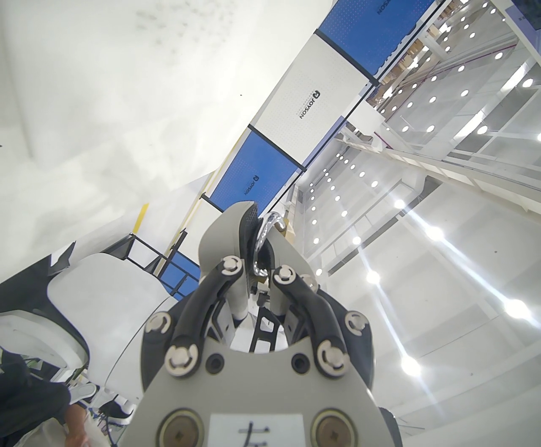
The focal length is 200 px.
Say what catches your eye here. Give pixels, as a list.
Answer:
- silver shackle (262, 238)

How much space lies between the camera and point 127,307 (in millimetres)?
429

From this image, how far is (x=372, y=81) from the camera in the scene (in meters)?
2.576

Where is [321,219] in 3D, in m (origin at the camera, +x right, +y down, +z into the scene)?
(3.034, -0.228, 10.459)

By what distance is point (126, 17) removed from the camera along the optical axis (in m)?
0.135

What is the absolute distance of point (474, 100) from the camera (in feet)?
19.600

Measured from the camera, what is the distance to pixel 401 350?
6.388 m

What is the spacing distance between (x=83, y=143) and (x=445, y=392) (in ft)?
28.068

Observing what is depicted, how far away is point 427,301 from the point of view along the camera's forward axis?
624.8 centimetres

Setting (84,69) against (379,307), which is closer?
(84,69)

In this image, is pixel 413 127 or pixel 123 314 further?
pixel 413 127

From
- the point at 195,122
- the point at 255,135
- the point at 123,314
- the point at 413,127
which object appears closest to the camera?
the point at 195,122

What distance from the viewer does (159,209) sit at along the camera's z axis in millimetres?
2461

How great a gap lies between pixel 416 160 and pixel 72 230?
9.218 meters

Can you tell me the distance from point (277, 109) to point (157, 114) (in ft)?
10.345

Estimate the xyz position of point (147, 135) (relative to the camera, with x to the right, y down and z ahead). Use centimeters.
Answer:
(-15.4, -11.8, 26.3)

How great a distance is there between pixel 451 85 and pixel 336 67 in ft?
26.994

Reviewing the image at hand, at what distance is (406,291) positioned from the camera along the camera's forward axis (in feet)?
22.363
